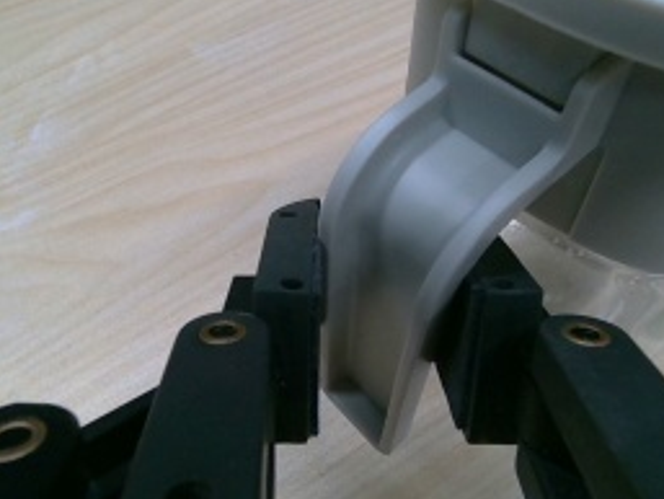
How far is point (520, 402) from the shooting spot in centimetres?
8.3

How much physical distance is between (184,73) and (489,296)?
0.189 m

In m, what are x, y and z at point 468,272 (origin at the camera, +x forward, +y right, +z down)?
(0.084, 0.021, 0.004)

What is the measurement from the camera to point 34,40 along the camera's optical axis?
0.248 metres

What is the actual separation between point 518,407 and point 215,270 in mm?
113

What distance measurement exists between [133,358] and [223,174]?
71 mm

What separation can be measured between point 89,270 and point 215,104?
82 millimetres

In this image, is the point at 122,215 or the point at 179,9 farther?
the point at 179,9

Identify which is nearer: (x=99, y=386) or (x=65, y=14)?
(x=99, y=386)

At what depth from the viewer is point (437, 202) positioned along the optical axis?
3.45 inches

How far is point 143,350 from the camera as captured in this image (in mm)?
160

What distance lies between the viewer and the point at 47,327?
16.6cm

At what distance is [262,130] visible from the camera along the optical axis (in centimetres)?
21.0

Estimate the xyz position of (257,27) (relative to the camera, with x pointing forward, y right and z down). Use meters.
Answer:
(0.247, -0.033, -0.098)

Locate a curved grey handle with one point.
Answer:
(412, 290)

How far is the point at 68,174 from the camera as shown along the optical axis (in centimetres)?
20.1

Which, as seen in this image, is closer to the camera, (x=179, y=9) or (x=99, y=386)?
(x=99, y=386)

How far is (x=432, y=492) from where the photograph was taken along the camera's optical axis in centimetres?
13.5
